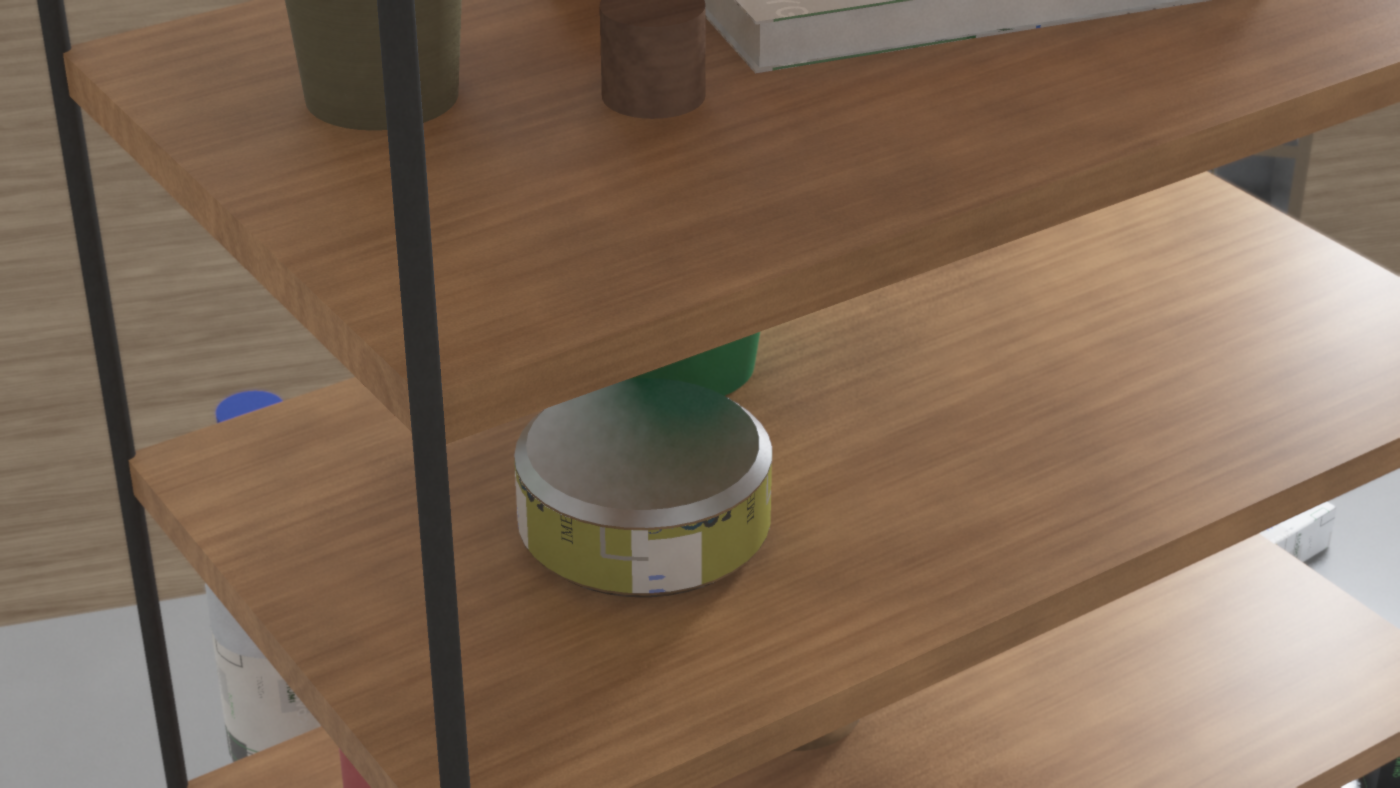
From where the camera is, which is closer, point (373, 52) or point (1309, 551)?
point (373, 52)

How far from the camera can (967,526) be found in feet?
2.618

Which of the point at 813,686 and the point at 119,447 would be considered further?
the point at 119,447

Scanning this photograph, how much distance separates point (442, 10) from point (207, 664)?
0.643 meters

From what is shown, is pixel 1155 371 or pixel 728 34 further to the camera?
pixel 1155 371

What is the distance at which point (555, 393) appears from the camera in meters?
0.602

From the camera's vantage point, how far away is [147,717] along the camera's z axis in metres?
1.213

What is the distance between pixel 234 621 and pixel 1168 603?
1.359 ft

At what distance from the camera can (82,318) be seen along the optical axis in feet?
9.854

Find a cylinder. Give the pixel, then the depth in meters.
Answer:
[653, 56], 0.696 meters

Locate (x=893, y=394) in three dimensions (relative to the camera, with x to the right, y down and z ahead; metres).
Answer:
(0.071, 0.000, 0.866)

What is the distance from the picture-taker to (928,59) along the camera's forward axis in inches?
29.19

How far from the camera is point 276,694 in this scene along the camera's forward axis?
42.72 inches

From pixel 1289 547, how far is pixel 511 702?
2.285ft

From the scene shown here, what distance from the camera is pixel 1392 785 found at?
45.29 inches

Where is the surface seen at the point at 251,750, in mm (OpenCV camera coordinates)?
(-210, 167, 1108)

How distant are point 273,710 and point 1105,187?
1.808 feet

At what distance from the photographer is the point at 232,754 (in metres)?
1.123
